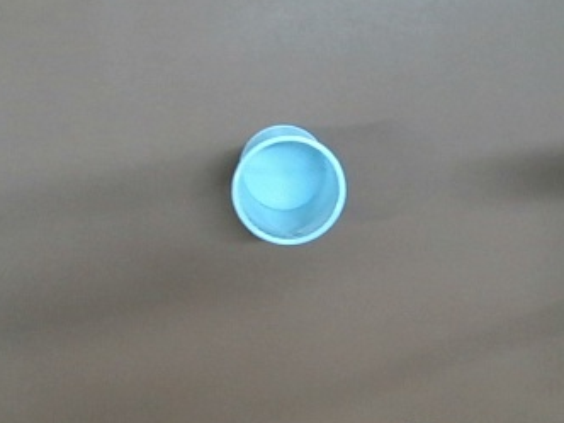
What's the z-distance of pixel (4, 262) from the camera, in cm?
63.3 cm.

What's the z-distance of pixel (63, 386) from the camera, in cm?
66.3 cm.

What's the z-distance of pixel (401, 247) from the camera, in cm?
64.2 cm.

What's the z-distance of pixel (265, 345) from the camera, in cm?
66.0 cm.

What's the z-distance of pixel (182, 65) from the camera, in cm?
59.8 cm.

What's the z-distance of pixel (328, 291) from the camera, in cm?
65.0 cm.

